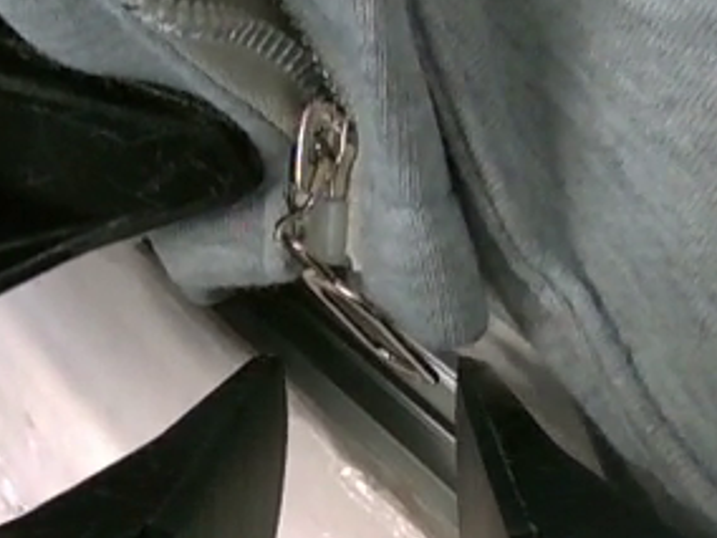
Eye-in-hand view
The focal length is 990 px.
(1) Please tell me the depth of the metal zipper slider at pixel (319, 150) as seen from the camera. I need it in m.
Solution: About 0.130 metres
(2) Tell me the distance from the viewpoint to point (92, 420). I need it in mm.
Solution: About 262 millimetres
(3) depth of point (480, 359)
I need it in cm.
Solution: About 14.9 centimetres
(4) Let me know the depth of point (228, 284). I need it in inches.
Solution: About 6.2 inches
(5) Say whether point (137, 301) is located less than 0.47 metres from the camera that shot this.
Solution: Yep
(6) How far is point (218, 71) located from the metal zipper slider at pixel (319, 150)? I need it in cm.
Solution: About 1.7 centimetres
